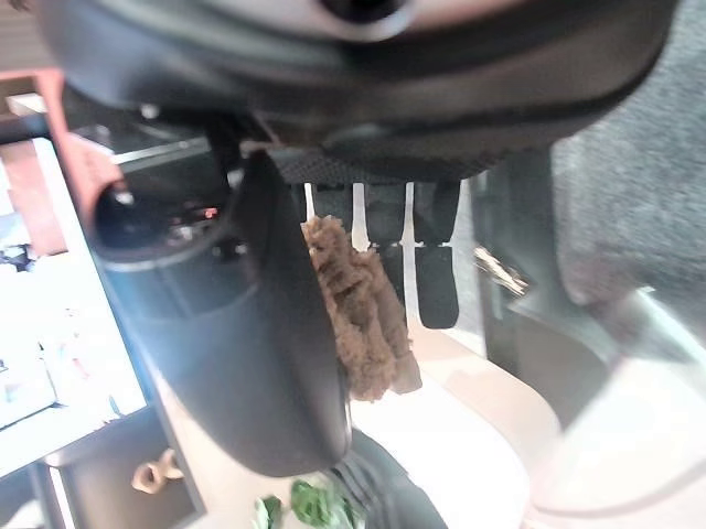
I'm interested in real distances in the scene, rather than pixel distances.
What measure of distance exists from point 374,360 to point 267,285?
0.06 meters

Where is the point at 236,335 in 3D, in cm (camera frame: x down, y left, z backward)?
(1.1, 2.2, -6.4)

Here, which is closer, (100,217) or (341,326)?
(100,217)

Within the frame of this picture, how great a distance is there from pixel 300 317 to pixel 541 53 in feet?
0.20

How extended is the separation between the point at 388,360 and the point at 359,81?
0.288ft

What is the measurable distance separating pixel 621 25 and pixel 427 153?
3.1 centimetres

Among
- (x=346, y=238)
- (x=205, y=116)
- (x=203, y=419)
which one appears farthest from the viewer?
(x=346, y=238)

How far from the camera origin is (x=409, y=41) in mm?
44

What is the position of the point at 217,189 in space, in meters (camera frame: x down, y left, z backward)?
(-0.016, 0.025, -0.062)

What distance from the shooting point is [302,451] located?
0.09 m

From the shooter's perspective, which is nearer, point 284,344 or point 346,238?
point 284,344

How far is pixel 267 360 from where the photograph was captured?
0.229 ft

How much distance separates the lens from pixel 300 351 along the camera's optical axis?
0.244ft

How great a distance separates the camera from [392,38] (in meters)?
0.04

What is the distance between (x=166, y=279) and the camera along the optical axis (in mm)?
55

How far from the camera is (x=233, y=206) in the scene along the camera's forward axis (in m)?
0.06

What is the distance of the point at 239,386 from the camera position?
0.07 meters

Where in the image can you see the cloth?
(359, 320)
